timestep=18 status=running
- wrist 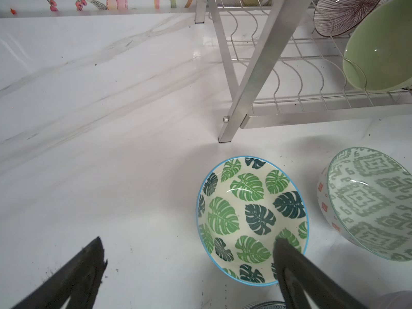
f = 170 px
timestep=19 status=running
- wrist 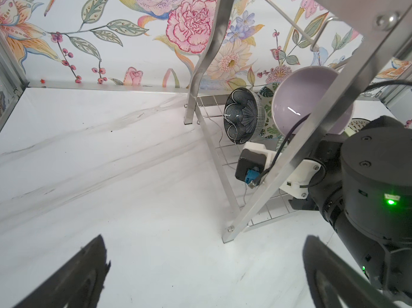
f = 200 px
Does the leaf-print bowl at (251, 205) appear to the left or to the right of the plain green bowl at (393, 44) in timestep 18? left
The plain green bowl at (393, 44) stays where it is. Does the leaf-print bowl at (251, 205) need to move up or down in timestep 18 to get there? up
